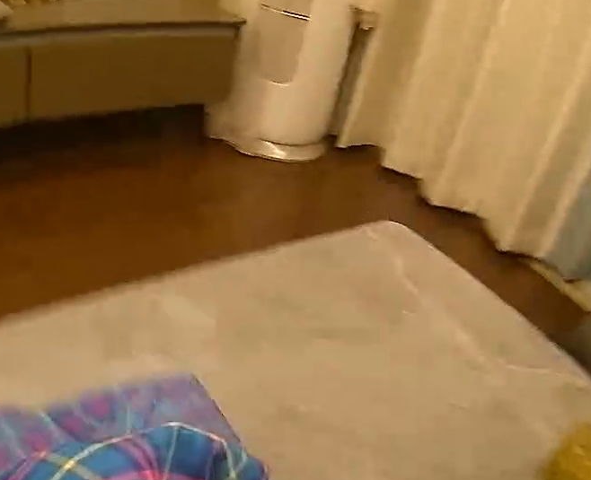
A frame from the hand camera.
Q: Which sits closer to the camera, the point at (440, 291) or the point at (363, 82), in this frame?
A: the point at (440, 291)
Q: Which sits closer to the camera, the point at (302, 354) or the point at (556, 206), in this frame?
A: the point at (302, 354)
Q: Which sits closer to the camera, the point at (14, 87) or the point at (195, 125), in this frame?
A: the point at (14, 87)
Q: If I'm looking through this camera, how far away is the point at (557, 233)?
A: ~5.8 ft
Q: If you stretched a string from the point at (14, 87) straight to the point at (302, 354), how long would it be?
A: ~3.8 ft
